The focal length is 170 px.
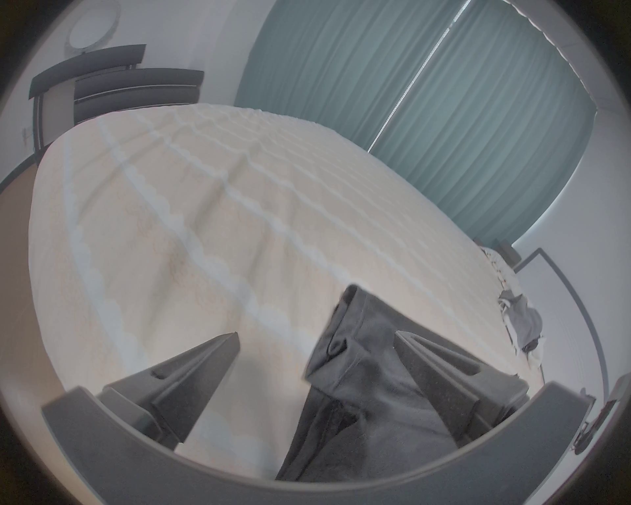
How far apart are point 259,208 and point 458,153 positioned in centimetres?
170.3

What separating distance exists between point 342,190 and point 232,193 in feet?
0.66

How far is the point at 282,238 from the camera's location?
0.16 m

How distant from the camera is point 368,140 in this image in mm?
1288

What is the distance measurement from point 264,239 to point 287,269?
0.115 ft

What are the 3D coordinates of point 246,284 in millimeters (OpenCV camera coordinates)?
(-50, 23, 118)

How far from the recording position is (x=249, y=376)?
8.1 cm

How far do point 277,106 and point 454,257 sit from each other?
198.2 cm

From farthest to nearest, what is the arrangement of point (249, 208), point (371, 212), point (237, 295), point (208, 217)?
point (371, 212) > point (249, 208) > point (208, 217) > point (237, 295)

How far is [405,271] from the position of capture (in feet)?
0.75

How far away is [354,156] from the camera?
2.047ft

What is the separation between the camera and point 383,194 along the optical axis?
42.5 centimetres

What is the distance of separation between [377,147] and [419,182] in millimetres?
481

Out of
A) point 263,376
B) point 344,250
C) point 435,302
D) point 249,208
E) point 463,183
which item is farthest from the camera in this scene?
point 463,183

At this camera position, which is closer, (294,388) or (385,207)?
(294,388)

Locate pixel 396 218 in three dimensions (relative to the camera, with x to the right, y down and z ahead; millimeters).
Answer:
(178, -75, 348)

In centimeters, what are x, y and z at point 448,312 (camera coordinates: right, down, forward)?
(20.8, 9.3, 21.7)

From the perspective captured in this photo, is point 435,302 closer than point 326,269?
No

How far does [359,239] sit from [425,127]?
5.075ft

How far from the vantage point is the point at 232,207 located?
0.16 metres

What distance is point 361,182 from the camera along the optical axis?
0.40 meters

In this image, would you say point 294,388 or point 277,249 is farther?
point 277,249

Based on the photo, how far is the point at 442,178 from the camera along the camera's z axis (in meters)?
1.20
